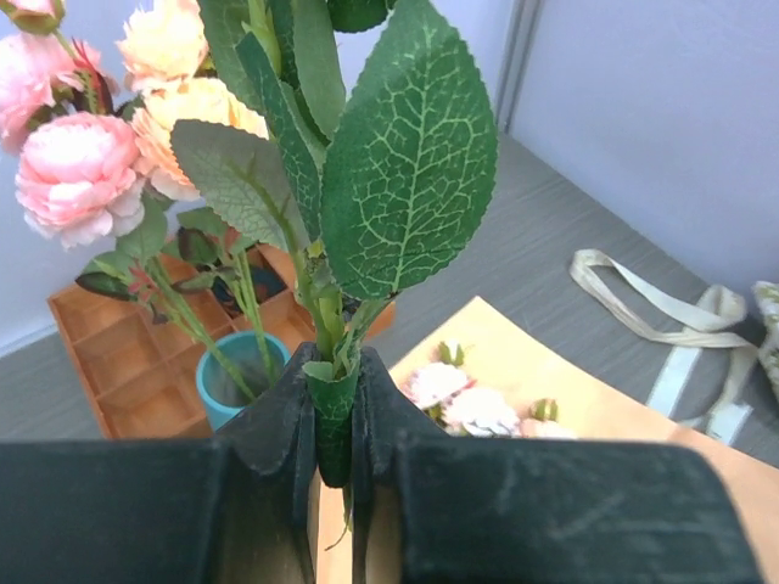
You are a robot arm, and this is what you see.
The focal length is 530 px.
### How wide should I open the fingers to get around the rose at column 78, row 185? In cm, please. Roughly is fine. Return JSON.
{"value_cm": 6}

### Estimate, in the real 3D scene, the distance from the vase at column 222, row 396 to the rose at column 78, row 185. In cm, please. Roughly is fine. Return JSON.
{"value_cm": 19}

